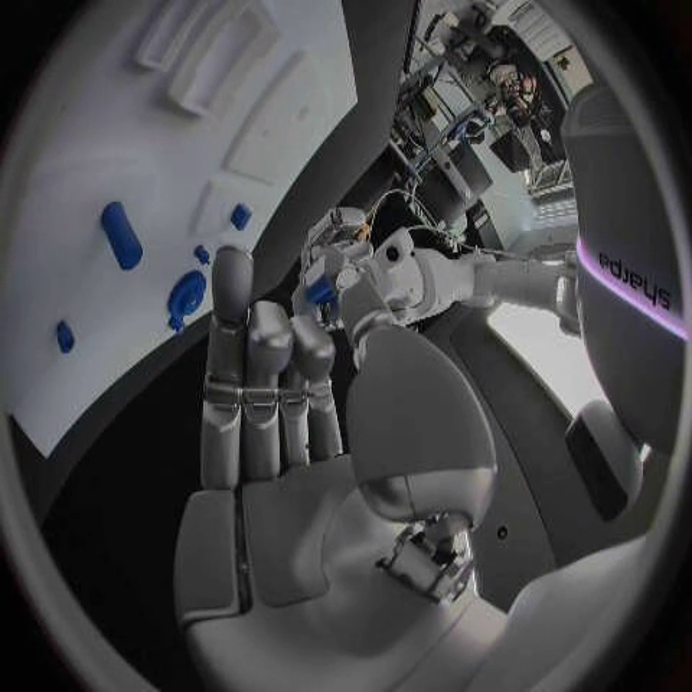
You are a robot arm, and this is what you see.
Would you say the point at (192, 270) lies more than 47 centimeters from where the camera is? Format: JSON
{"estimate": false}

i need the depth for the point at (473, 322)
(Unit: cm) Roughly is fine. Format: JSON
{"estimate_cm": 224}

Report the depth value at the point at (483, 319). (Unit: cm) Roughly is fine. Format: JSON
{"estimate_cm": 213}

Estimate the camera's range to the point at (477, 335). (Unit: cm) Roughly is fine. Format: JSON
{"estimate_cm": 208}

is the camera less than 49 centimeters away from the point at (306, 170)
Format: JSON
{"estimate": true}

